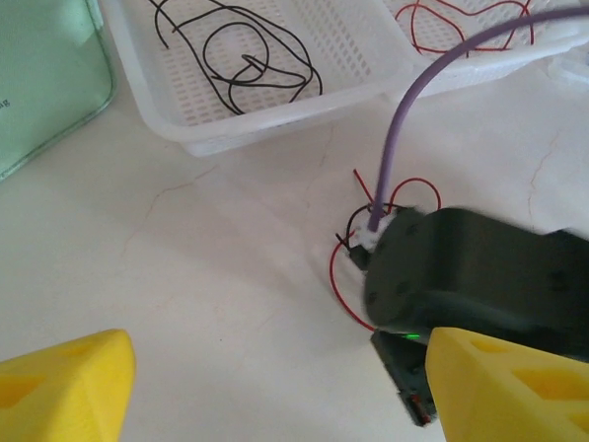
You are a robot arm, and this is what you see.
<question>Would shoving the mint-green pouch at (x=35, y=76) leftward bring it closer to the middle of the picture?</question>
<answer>No</answer>
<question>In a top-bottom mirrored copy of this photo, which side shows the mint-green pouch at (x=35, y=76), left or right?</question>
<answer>Left</answer>
